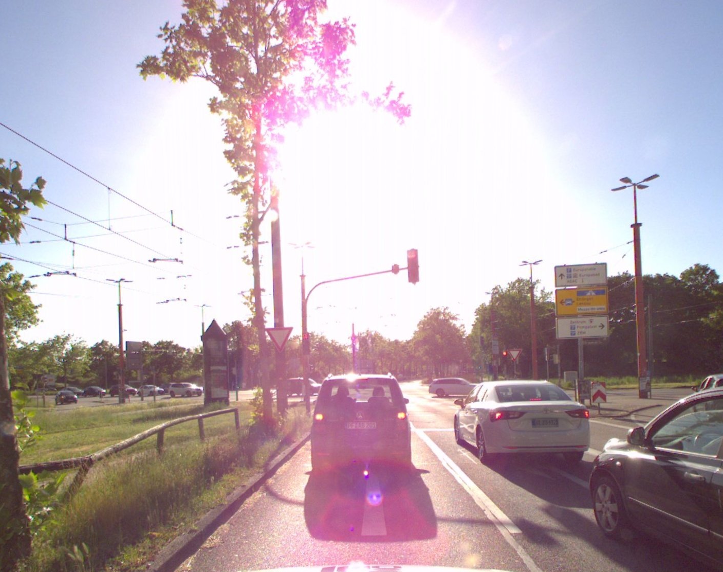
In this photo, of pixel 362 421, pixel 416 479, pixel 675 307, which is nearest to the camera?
pixel 416 479

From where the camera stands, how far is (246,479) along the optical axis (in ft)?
21.8

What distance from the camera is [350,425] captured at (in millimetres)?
7895

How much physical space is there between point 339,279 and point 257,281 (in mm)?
5810

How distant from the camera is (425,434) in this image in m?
13.0

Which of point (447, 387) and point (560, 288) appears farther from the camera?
point (447, 387)

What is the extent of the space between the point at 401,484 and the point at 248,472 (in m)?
2.31

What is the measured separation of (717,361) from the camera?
60.9 meters

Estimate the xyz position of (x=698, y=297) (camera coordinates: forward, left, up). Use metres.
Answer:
(59.34, -39.04, -1.58)

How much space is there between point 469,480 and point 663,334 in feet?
215

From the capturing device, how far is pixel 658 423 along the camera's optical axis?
4106mm

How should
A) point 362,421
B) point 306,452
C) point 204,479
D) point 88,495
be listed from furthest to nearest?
point 306,452
point 362,421
point 204,479
point 88,495

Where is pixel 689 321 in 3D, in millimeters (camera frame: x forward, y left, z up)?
(59331, -38380, -4252)

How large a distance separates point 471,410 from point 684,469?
20.5ft

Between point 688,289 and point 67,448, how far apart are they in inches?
2717

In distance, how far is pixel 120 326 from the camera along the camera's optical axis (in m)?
51.0

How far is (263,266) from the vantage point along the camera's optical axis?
502 inches

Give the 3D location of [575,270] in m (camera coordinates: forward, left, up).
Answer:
(22.72, -9.44, 0.59)

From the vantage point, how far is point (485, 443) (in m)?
8.38

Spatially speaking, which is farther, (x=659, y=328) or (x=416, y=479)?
(x=659, y=328)

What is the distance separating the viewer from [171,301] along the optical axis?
73.7ft

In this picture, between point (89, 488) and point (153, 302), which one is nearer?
point (89, 488)

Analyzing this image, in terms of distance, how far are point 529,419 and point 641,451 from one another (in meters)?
4.03
